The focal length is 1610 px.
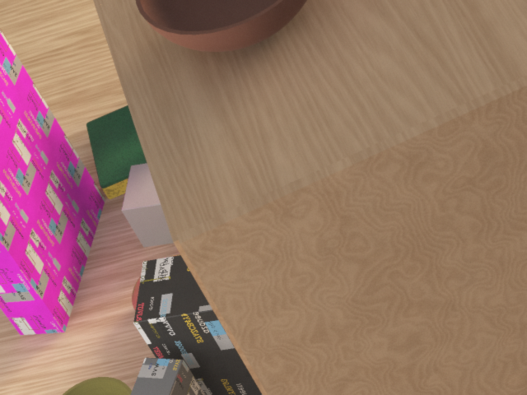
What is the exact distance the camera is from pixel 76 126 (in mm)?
1877

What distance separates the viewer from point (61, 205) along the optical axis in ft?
5.51

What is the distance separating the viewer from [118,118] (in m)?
1.82

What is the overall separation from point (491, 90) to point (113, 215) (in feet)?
2.89

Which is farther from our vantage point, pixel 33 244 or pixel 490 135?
pixel 33 244

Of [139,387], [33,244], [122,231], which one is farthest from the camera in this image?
[122,231]

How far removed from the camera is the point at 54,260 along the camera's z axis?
1656 millimetres

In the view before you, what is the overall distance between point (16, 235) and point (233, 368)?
0.30 m

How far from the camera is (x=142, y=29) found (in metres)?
1.08

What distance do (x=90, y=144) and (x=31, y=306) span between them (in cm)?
24.5

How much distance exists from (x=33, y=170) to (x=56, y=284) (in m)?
0.12

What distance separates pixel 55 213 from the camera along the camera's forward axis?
166.6 cm

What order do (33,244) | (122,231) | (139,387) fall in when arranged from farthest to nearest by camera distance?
(122,231)
(33,244)
(139,387)

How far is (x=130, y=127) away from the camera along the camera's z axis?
180.4 cm

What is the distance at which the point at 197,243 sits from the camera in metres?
0.94

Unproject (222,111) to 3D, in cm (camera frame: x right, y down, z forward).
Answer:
(-2.5, -5.3, 99.7)

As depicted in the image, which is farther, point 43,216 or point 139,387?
point 43,216

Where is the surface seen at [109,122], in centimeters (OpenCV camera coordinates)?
(-17.4, -8.5, 182.2)

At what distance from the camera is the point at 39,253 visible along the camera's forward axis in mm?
1628

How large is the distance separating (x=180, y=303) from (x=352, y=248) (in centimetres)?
41.6

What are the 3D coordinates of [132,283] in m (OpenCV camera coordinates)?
(-0.137, 0.090, 1.679)

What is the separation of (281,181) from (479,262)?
0.15m

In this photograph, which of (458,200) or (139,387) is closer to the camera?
(458,200)
